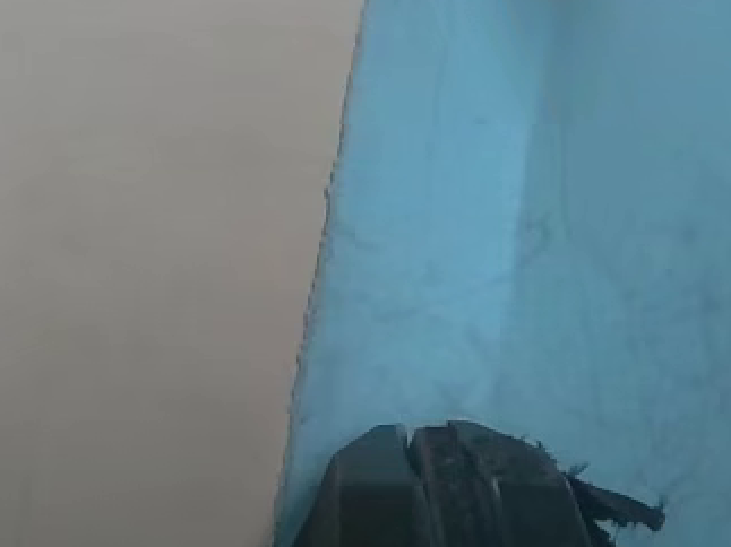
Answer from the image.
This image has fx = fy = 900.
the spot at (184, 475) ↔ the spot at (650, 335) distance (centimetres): 6
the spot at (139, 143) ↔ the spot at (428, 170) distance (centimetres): 4
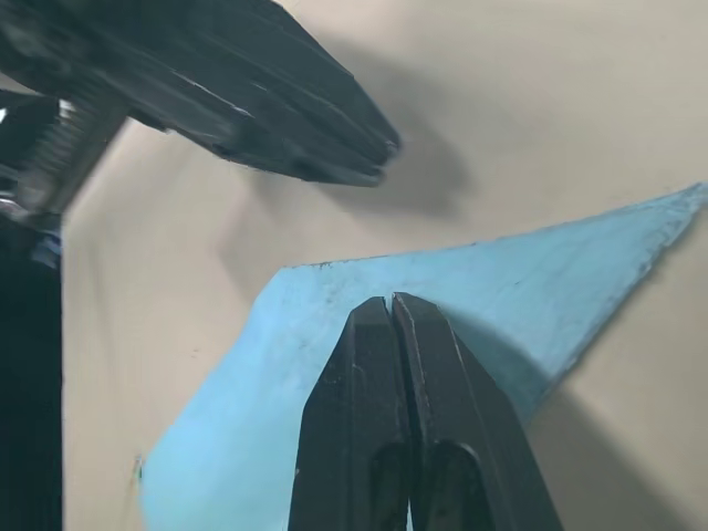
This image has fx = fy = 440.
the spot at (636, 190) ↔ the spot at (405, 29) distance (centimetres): 10
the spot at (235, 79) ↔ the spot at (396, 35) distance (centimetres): 9
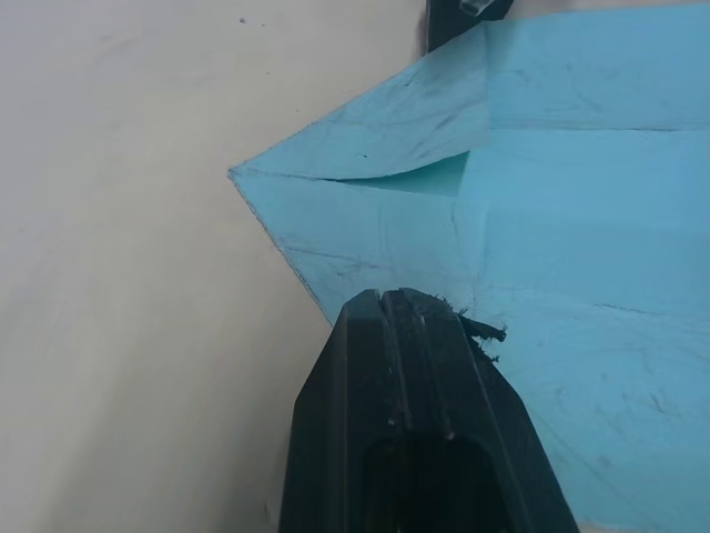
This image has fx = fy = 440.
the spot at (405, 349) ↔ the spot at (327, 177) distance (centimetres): 7
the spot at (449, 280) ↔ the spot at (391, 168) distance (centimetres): 4
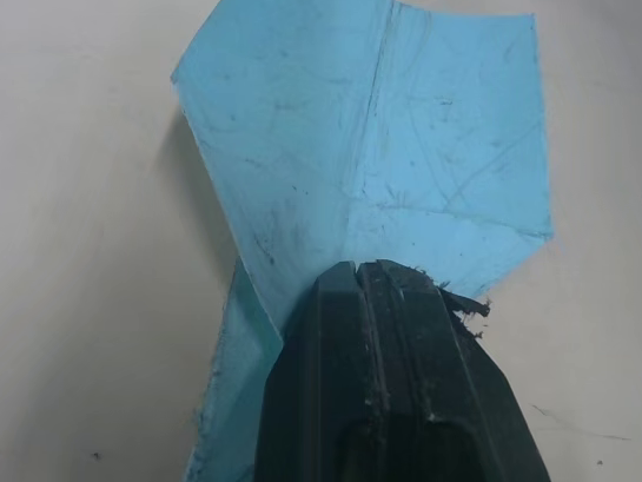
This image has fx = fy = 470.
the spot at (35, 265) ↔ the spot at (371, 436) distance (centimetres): 8
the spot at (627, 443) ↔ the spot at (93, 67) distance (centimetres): 16
